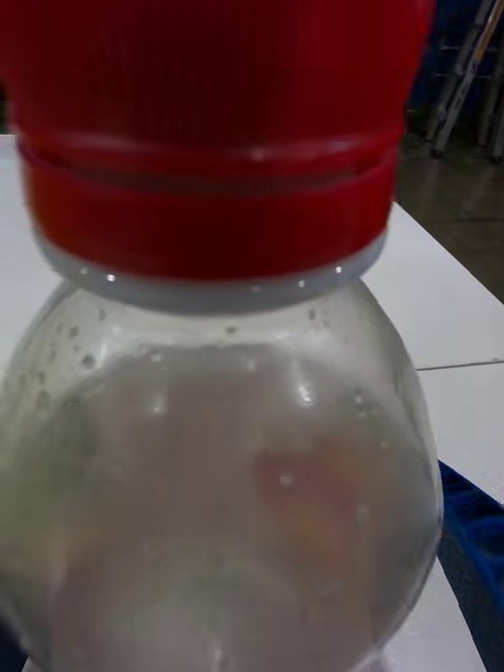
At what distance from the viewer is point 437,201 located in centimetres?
262.7

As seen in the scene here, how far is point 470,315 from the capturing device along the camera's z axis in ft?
1.174

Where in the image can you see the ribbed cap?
[211, 135]

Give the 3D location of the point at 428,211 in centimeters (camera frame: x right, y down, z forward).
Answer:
(108.8, -76.7, 246.4)

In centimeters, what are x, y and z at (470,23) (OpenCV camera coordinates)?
(172.4, -243.9, 315.8)

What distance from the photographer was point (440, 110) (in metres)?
3.486

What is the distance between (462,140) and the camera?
3.814 meters

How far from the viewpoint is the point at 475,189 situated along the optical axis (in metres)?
2.856

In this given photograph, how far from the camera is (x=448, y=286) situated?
393 mm

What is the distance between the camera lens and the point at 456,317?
1.154 ft

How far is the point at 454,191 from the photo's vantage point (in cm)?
280.0
